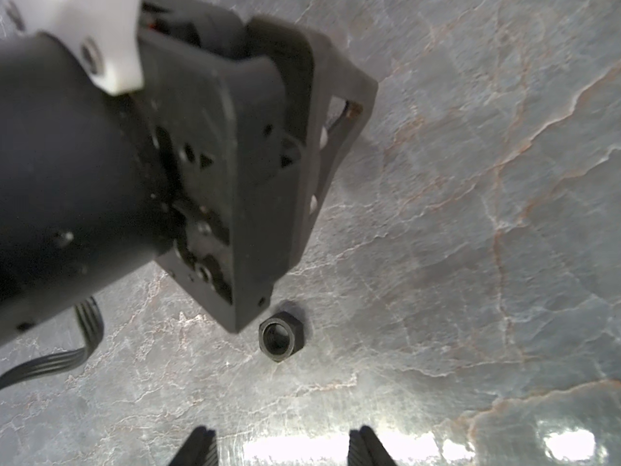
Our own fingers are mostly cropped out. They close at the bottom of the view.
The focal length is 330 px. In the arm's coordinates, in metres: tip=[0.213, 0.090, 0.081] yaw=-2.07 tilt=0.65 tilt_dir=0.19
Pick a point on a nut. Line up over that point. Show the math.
Nut: at (281, 337)
Where the gripper would land: (342, 378)
Offset right in the picture ≈ -0.030 m
Offset up in the picture ≈ 0.017 m
Picture right, in the arm's axes = (cos(yaw), sin(yaw)) = (cos(-2.07), sin(-2.07)) = (-0.479, -0.878)
Picture up, in the arm's axes = (-sin(yaw), cos(yaw)) = (0.878, -0.479)
Move = offset right × picture right + offset up × picture up = -0.030 × (-0.479, -0.878) + 0.017 × (0.878, -0.479) = (0.029, 0.018) m
New position = tip + move = (0.213, 0.090) + (0.029, 0.018) = (0.242, 0.108) m
Length of the move = √(0.029² + 0.018²) = 0.034 m
Lined up to begin with (within 0.02 m)? 0.034 ≥ 0.02, so no
